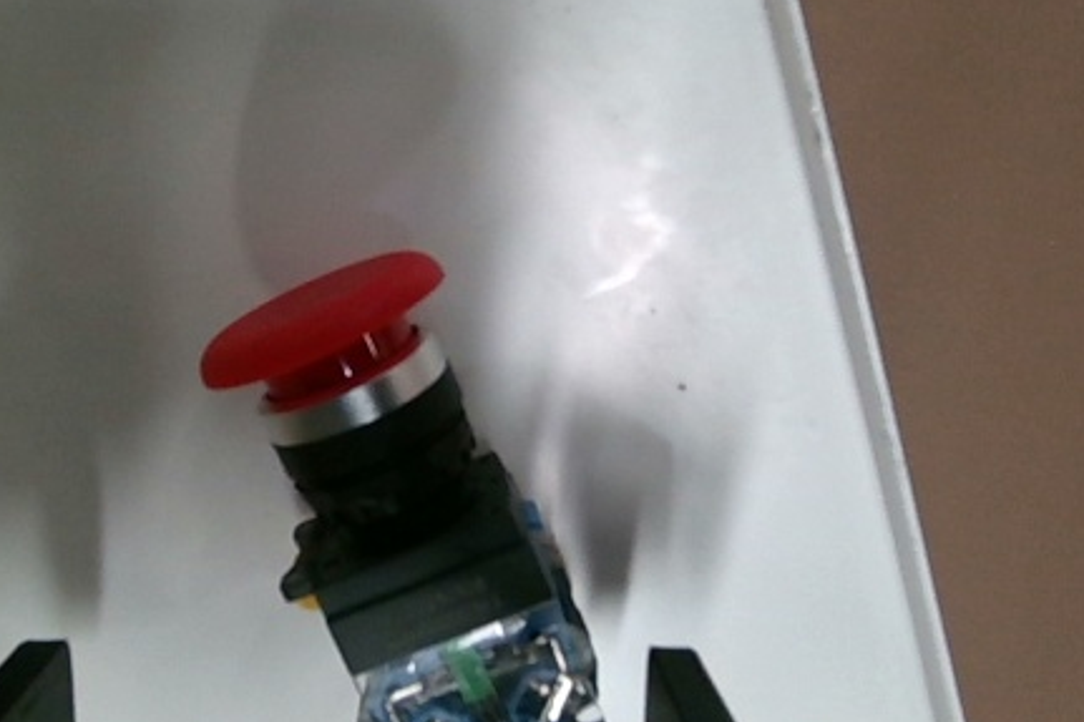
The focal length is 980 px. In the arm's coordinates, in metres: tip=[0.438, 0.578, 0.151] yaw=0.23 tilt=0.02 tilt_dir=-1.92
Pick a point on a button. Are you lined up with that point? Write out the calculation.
Button: pixel (381, 489)
Spot straight below the gripper: (372, 670)
Offset right in the picture ≈ 0.004 m
Offset up in the picture ≈ 0.037 m
Picture right, in the arm's axes = (cos(yaw), sin(yaw)) = (cos(0.23), sin(0.23)) = (0.974, 0.228)
Picture up, in the arm's axes = (-sin(yaw), cos(yaw)) = (-0.228, 0.974)
Move = offset right × picture right + offset up × picture up = 0.004 × (0.974, 0.228) + 0.037 × (-0.228, 0.974) = (-0.005, 0.037) m
Goal = tip + move = (0.438, 0.578) + (-0.005, 0.037) = (0.433, 0.615) m
Distance to move = √((-0.005)² + 0.037²) = 0.037 m
Lined up (within 0.02 m)? 0.037 ≥ 0.02, so no
